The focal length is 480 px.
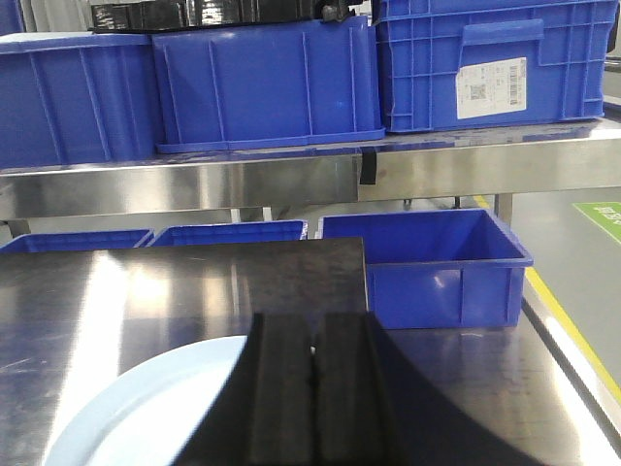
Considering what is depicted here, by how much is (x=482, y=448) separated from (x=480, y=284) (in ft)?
3.684

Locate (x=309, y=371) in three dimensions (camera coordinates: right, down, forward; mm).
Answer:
(-1, 30, 97)

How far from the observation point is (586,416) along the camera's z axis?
2.857 ft

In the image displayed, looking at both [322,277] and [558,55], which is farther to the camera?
[558,55]

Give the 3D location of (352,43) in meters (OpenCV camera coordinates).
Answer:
(0.056, -0.252, 0.678)

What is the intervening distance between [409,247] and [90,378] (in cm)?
104.0

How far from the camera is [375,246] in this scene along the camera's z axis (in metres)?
1.327

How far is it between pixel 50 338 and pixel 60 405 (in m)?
0.108

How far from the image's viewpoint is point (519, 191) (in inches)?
22.49

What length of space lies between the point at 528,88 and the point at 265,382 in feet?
2.359

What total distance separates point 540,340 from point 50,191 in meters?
1.018

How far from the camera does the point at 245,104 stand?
0.724 meters

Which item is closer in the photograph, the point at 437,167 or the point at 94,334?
the point at 94,334

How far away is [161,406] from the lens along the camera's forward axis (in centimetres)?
33.4

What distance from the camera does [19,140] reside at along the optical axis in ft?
2.156

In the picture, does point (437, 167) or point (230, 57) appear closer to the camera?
point (437, 167)

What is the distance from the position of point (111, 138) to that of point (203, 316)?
12.94 inches

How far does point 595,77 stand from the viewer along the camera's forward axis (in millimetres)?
688

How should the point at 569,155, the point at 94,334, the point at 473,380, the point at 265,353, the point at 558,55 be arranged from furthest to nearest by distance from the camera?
1. the point at 473,380
2. the point at 558,55
3. the point at 569,155
4. the point at 94,334
5. the point at 265,353

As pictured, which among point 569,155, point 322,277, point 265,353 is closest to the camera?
point 265,353

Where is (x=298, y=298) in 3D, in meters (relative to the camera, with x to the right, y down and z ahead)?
(-0.013, 0.073, 0.473)

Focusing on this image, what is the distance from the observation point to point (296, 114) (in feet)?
2.361

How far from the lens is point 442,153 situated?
0.565 m
